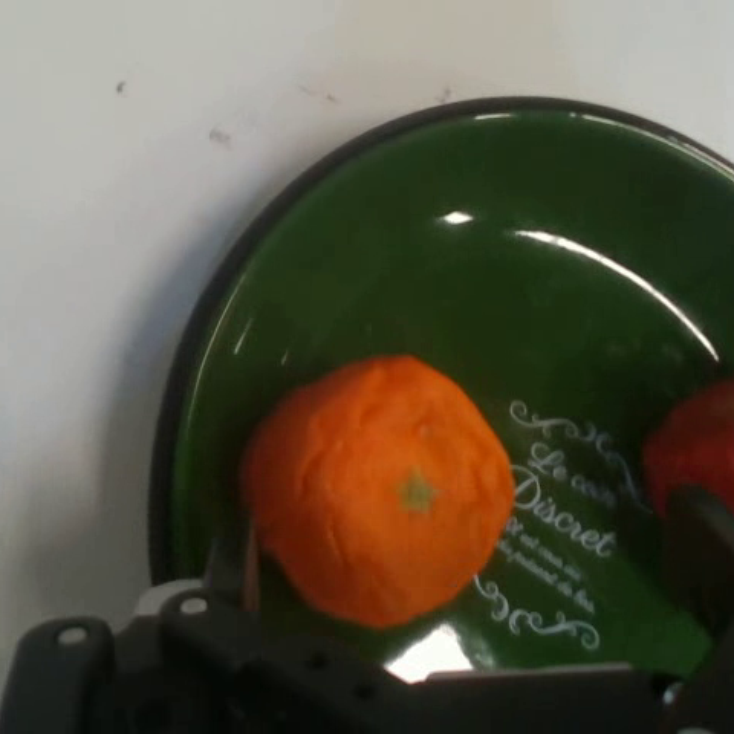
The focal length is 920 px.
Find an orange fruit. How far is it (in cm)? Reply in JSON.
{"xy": [381, 487], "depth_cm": 20.5}
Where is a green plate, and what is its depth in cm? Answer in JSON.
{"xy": [302, 274], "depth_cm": 24.8}
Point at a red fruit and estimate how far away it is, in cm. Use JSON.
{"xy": [711, 447], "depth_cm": 23.8}
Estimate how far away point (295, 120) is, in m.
0.272
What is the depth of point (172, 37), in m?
0.267
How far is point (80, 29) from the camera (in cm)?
25.9
